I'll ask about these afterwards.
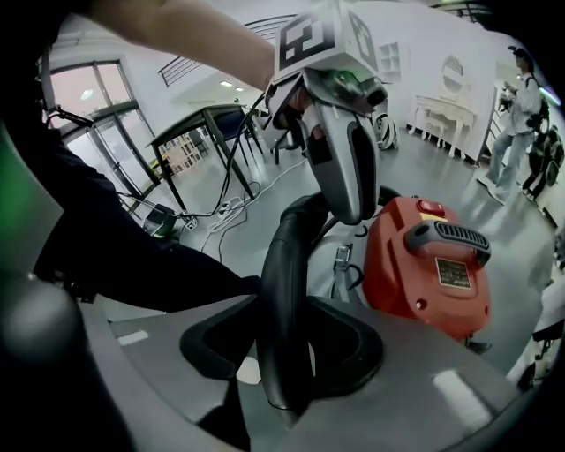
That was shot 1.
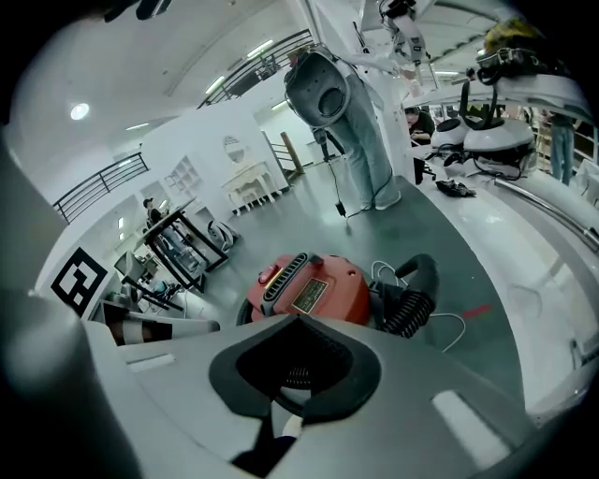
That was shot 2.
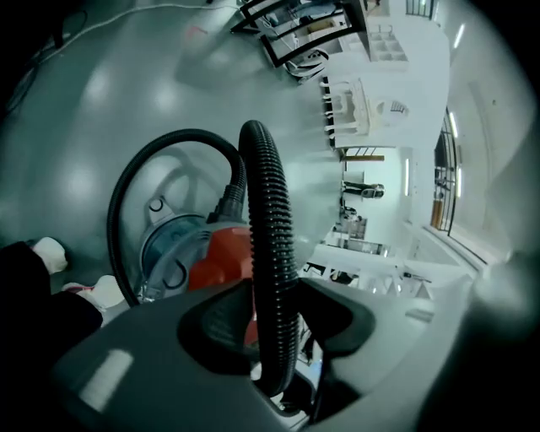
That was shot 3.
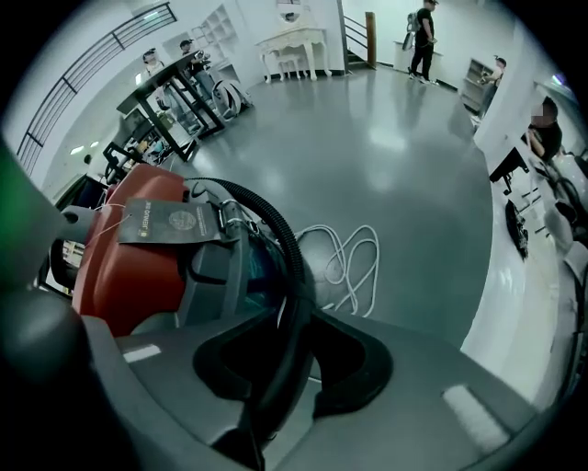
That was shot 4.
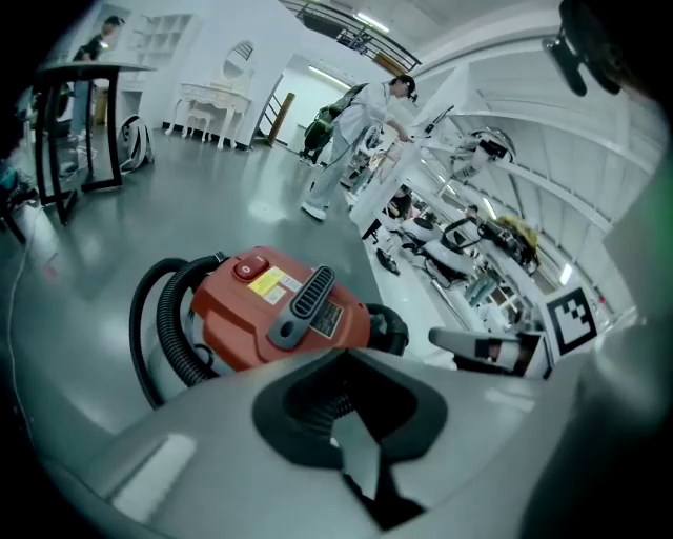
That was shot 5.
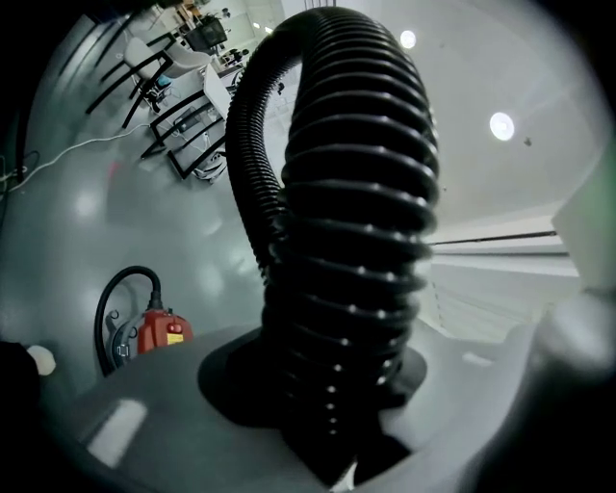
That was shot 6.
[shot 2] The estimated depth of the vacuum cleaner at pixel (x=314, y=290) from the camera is 23 cm.
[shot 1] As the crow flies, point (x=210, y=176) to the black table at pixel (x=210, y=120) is 133 cm.
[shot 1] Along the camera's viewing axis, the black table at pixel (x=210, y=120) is 63 cm out.
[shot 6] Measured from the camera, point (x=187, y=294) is 82 cm away.
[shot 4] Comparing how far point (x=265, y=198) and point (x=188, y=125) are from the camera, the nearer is point (x=265, y=198).
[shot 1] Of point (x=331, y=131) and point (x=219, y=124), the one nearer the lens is point (x=331, y=131).
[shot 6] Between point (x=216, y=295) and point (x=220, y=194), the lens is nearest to point (x=216, y=295).
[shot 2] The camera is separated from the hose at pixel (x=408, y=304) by 15 cm.
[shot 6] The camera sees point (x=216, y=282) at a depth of 116 cm.
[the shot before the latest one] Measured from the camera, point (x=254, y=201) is 112 cm away.
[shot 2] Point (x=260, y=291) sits 30 cm from the camera.
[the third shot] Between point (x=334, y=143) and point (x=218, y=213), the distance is 280 cm.
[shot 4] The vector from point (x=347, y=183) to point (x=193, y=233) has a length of 56 cm.
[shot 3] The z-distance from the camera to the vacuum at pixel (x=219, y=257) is 17 cm.
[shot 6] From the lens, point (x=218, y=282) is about 119 cm away.
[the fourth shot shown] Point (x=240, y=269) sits 13 cm from the camera.
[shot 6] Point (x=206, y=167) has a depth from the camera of 130 cm.
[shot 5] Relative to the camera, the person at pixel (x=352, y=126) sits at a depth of 111 cm.
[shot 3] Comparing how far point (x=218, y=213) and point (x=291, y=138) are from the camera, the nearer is point (x=218, y=213).
